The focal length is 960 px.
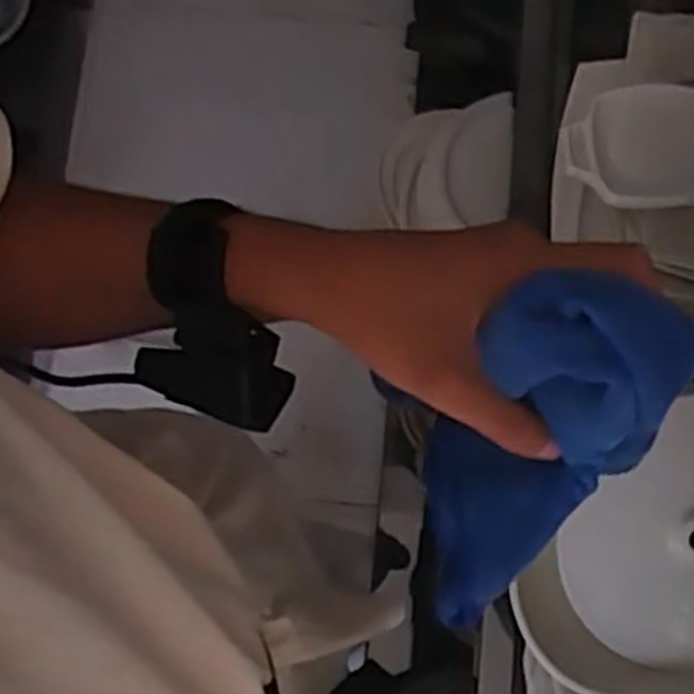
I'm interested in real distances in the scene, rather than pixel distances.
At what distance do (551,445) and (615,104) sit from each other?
1.594 feet

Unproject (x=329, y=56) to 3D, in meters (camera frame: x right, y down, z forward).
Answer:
(-0.029, -0.528, 1.770)

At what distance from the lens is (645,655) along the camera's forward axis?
68.8 cm

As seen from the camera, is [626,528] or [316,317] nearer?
[316,317]

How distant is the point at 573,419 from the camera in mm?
328

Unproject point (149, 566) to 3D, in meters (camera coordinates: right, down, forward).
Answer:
(-0.075, 0.084, 0.367)

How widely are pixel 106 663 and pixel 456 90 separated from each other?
1347 mm

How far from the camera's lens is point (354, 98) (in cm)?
176.3

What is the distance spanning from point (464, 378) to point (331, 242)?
0.081 meters

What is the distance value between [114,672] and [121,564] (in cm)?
3.9

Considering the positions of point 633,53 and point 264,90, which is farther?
point 264,90

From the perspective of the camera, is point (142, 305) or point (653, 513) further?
point (653, 513)

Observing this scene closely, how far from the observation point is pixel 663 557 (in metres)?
0.683

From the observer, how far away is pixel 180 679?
36.4 centimetres

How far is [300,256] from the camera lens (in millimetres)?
393

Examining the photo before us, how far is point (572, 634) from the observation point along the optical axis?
68.3 cm

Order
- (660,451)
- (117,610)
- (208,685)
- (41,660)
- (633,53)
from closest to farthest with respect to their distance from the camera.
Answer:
(41,660) → (117,610) → (208,685) → (660,451) → (633,53)

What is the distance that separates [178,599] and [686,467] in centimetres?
44.2

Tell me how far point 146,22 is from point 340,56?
1.350 feet

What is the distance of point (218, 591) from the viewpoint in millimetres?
432

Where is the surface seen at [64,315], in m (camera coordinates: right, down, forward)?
(-0.131, -0.014, 0.453)

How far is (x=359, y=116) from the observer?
1.766m

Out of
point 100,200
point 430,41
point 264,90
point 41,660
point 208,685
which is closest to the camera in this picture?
point 41,660
